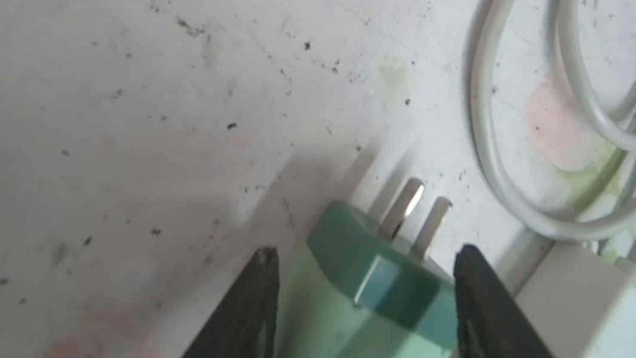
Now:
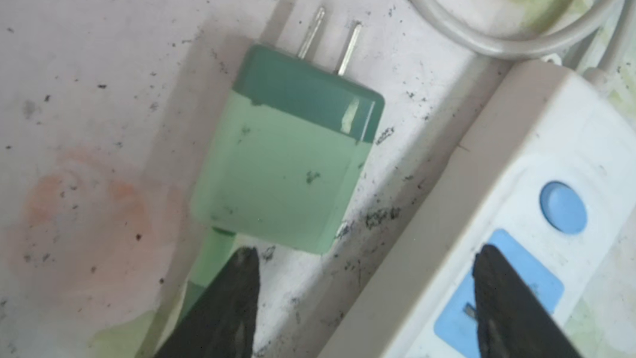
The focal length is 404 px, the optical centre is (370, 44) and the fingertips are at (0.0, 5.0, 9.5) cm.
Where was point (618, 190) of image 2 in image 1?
out of view
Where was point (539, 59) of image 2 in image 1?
[582, 244]
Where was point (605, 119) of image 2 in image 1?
out of view
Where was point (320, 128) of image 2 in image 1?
[406, 331]
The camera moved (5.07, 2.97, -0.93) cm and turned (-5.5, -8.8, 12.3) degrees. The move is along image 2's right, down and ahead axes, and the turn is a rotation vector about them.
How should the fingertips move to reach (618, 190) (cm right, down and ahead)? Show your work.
Same point in image 1: out of view, so can't triangulate
Estimated depth ≈ 13.4 cm
Right of the camera ≈ 8.3 cm
Down from the camera ≈ 4.5 cm
From the fingertips = (right, down, depth) - fingertips = (8.3, 4.5, 13.4) - (0.0, 5.0, 9.5) = (8.3, -0.5, 3.9) cm
Would the fingertips close on that exact spot? no
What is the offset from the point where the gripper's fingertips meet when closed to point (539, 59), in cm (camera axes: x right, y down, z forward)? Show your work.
Same point in image 1: (582, 244)
Lens distortion: small
Corrected for the turn = (582, 244) rotated by (5.5, 8.8, -12.3) degrees = (696, 157)
Disparity in x = 696 - 539 = 157 px
Pixels from centre = 696 - 370 = 326 px
Depth = (focal length * move right - pixels from centre * move ahead) / disparity = (404 * 5.07 - 326 * (-0.93)) / 157 = (2048.28 - (-303.18)) / 157 = 2351.46 / 157 = 15.0 cm
Right of the camera = (x - centre x) * depth / focal length = (539 - 370) * 15.0 / 404 = 6.3 cm
Down from the camera = (y - centre y) * depth / focal length = (59 - 44) * 15.0 / 404 = 0.6 cm
From the fingertips = (right, down, depth) - fingertips = (6.3, 0.6, 15.0) - (0.0, 5.0, 9.5) = (6.3, -4.4, 5.5) cm
Would the fingertips close on that exact spot? no
